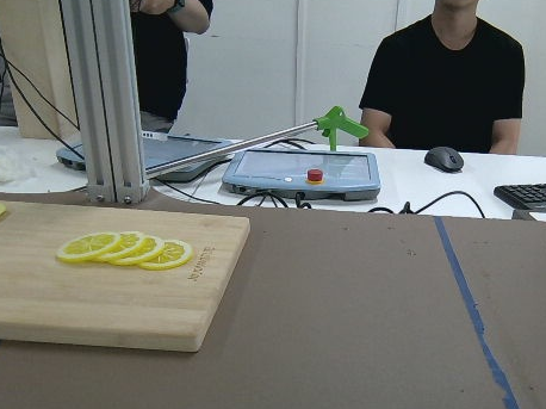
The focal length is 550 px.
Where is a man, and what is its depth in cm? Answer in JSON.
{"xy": [446, 78], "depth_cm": 160.9}
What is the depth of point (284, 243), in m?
0.618
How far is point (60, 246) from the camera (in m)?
0.538
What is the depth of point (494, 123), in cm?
164.3
